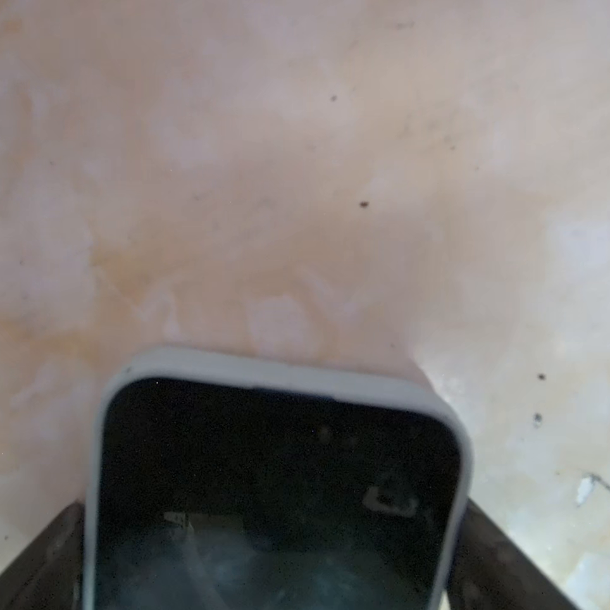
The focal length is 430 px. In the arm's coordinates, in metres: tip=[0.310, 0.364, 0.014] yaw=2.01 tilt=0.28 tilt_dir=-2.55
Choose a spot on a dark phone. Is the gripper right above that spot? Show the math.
Dark phone: at (238, 574)
Where the gripper would land: (260, 521)
Gap right in the picture ≈ -0.004 m
Gap up in the picture ≈ 0.001 m
Picture right, in the arm's axes = (cos(yaw), sin(yaw)) = (cos(2.01), sin(2.01)) = (-0.425, 0.905)
Picture up, in the arm's axes = (-sin(yaw), cos(yaw)) = (-0.905, -0.425)
Move = gap right * picture right + gap up * picture up = -0.004 * (-0.425, 0.905) + 0.001 * (-0.905, -0.425) = (0.001, -0.004) m
New position = tip + move = (0.310, 0.364) + (0.001, -0.004) = (0.311, 0.360) m
Length of the move = sqrt(0.001^2 + (-0.004)^2) = 0.004 m
Lined up (within 0.02 m)? 0.004 < 0.02, so yes
